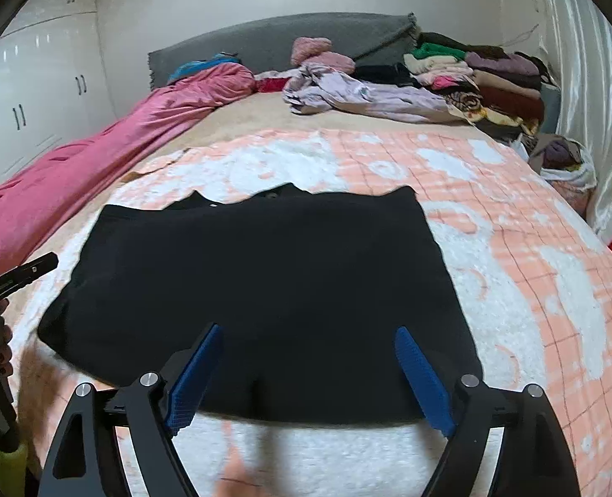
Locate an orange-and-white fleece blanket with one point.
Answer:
(542, 278)

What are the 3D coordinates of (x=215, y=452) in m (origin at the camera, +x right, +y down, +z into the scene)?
(-0.058, 0.127, 0.116)

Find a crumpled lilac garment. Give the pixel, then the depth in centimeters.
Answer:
(353, 94), 74.2 centimeters

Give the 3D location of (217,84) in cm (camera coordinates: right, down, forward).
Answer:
(-48.0, -89.0, 112.0)

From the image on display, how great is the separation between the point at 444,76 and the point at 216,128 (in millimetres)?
1297

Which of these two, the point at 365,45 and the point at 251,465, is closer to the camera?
the point at 251,465

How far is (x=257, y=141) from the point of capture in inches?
20.58

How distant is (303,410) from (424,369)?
0.291 ft

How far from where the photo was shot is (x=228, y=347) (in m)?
0.163

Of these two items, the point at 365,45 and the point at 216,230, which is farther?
the point at 365,45

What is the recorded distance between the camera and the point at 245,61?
1497 mm

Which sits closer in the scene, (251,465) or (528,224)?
(251,465)

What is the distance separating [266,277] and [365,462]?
15.9 cm

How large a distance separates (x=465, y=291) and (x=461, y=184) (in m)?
0.220

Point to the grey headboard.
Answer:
(270, 39)

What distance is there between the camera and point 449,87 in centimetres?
109.3

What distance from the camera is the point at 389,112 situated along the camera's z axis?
64.9 cm

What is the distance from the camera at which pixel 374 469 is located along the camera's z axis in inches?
4.06

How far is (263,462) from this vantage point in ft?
0.366

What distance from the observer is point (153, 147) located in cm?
69.9
